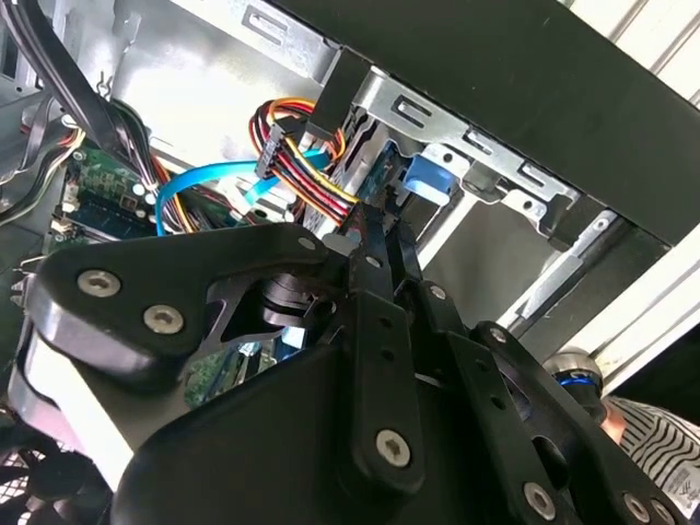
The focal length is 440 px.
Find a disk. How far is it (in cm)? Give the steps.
Position in the image: (428, 181)
Edge pixels: (407, 169), (450, 191)
Size in pixels = sqrt((450 - 407)^2 + (191 - 169)^2) = 48 px
Physical size: about 1.7 cm
Depth = focal length * physical size / size in pixels = 440 * 1.7 / 48 = 15.6 cm
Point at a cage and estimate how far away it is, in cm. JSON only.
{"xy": [492, 153], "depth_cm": 13.5}
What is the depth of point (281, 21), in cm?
11.4
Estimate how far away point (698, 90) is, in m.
0.291
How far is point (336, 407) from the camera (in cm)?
7.4
